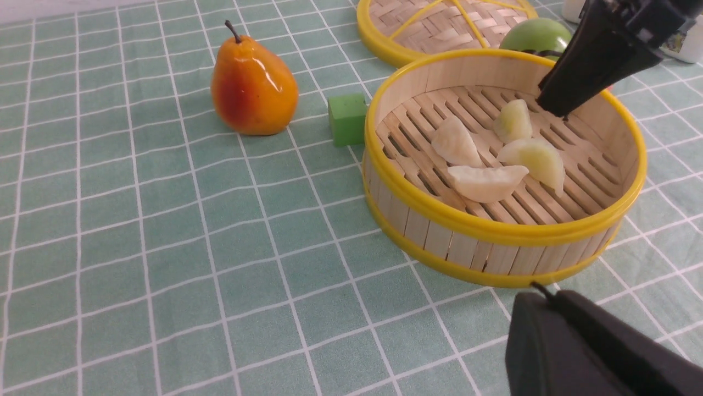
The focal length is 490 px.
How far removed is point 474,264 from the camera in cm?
35.4

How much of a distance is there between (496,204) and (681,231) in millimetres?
172

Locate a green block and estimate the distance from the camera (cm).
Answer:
(347, 118), 45.5 cm

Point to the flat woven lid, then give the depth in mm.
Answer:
[440, 25], 581 mm

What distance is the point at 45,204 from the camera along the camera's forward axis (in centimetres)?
42.1

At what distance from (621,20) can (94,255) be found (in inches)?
15.63

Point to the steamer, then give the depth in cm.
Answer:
(494,228), 32.5 cm

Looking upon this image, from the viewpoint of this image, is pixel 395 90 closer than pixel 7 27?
Yes

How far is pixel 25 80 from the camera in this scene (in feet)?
1.789

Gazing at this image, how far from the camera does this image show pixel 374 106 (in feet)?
1.342

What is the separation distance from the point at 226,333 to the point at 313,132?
0.741ft

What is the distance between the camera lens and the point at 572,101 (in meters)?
0.336

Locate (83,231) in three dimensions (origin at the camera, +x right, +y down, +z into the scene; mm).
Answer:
(-219, 22, 402)

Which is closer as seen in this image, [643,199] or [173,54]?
[643,199]

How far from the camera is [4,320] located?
0.345 m

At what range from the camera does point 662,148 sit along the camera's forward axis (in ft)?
1.643

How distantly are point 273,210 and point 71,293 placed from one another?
0.526ft

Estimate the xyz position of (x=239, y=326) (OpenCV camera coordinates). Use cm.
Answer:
(-8.0, 8.5, 34.7)

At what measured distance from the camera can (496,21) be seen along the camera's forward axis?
0.588 metres

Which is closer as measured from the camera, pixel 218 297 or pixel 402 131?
pixel 218 297
